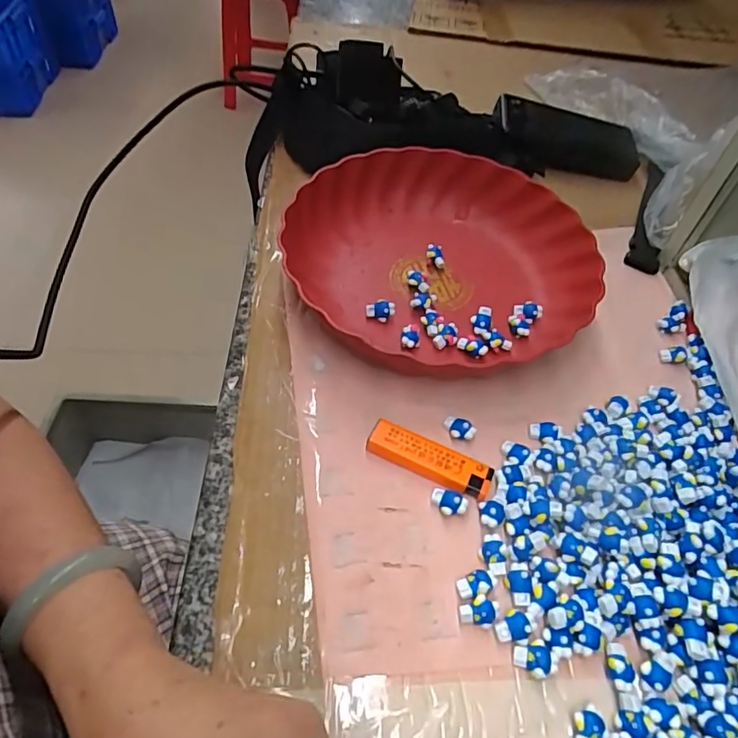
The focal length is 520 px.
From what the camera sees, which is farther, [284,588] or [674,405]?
[674,405]

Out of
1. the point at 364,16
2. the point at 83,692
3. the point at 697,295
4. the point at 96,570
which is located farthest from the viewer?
the point at 364,16

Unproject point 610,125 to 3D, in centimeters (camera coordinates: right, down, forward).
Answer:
(27.8, -28.1, 60.0)

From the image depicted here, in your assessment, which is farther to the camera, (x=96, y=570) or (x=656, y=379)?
(x=656, y=379)

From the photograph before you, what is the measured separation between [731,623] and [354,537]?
0.654 feet

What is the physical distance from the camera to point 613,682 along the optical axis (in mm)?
265

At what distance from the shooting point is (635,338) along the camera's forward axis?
42.5 centimetres

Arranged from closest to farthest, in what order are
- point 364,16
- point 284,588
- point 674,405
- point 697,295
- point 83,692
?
point 83,692 < point 284,588 < point 674,405 < point 697,295 < point 364,16

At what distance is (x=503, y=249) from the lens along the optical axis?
48.5 centimetres

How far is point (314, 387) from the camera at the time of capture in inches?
14.44

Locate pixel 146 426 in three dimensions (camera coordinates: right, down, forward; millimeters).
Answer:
(-476, 122, 1114)

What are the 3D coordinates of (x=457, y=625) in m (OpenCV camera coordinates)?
(0.047, 0.138, 0.280)

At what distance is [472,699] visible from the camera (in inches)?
10.20

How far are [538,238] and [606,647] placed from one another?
0.33 m

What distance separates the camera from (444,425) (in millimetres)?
354

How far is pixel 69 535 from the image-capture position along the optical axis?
26.9 centimetres

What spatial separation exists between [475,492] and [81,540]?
0.22 metres

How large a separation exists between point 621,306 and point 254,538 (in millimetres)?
353

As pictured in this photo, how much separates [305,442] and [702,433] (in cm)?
27.5

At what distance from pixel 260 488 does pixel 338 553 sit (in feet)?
0.21

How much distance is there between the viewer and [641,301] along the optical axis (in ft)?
1.50

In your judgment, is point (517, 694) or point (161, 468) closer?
point (517, 694)

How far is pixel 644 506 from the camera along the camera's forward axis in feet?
1.03
